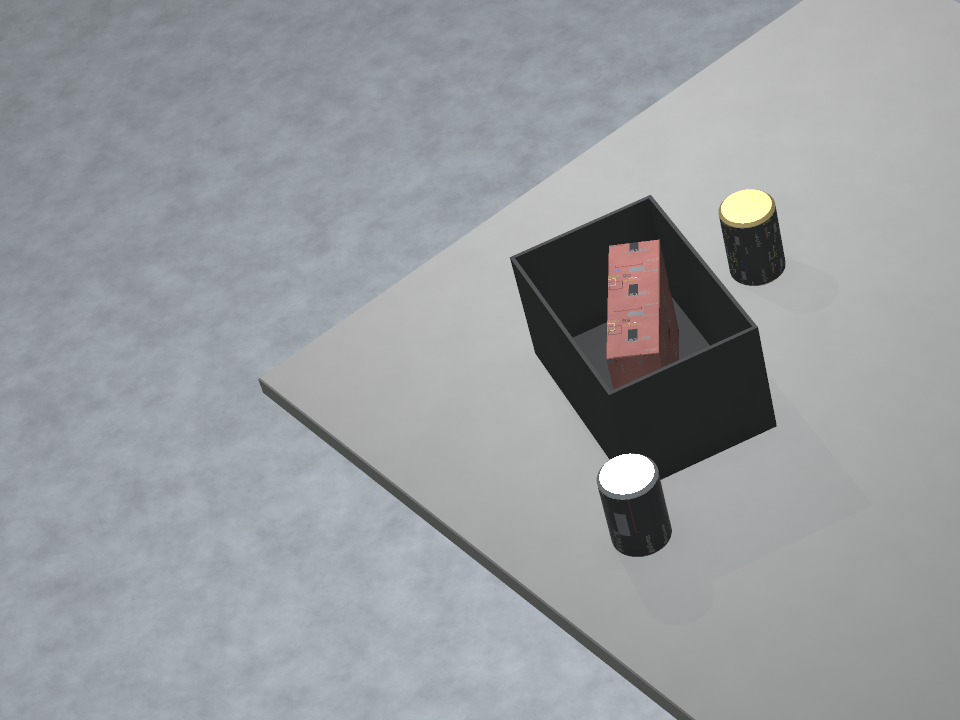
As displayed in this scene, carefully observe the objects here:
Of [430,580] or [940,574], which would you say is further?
[430,580]

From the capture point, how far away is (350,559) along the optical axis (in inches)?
183.15

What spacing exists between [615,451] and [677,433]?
81 millimetres

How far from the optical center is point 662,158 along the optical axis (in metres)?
3.925

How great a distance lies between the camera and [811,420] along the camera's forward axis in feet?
11.485

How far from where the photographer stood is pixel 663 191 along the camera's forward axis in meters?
3.873

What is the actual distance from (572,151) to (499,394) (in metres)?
1.713

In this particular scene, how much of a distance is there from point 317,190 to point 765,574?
87.13 inches

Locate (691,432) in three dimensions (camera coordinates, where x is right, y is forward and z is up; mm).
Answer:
(258, 3452, -88)

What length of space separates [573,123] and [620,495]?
83.67 inches

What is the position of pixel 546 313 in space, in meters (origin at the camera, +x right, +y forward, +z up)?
(0.082, 3.507, 0.058)

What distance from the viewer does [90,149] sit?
561.4 cm

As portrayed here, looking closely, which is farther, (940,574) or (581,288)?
(581,288)

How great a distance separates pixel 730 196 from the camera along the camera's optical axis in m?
3.667

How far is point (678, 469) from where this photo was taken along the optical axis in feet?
11.422

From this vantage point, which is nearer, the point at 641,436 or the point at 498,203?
the point at 641,436

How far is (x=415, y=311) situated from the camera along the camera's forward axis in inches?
149.58
